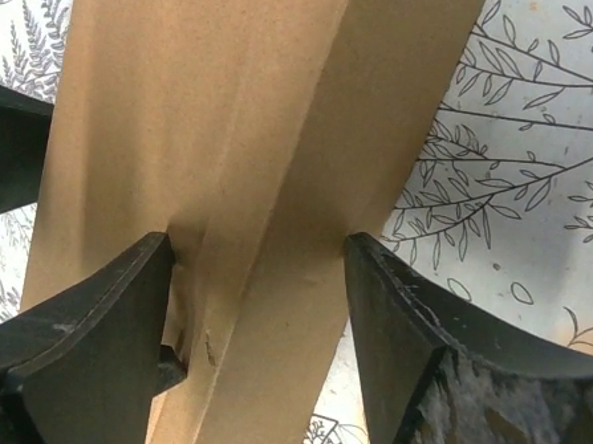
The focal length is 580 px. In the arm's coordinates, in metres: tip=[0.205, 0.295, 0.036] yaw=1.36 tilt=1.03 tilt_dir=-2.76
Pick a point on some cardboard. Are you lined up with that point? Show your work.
Cardboard: at (276, 9)
Spot straight below the gripper: (257, 246)
Gap right in the picture ≈ 0.021 m
Gap up in the picture ≈ 0.055 m
Picture right, in the arm's axes = (cos(yaw), sin(yaw)) = (cos(1.36), sin(1.36)) = (0.209, 0.978)
Picture up, in the arm's axes = (-sin(yaw), cos(yaw)) = (-0.978, 0.209)
Move = gap right · picture right + gap up · picture up = 0.021 · (0.209, 0.978) + 0.055 · (-0.978, 0.209) = (-0.049, 0.032) m
Goal = tip + move = (0.205, 0.295) + (-0.049, 0.032) = (0.156, 0.327) m
Distance to move = √((-0.049)² + 0.032²) = 0.059 m
Lined up (within 0.02 m)? 0.059 ≥ 0.02, so no
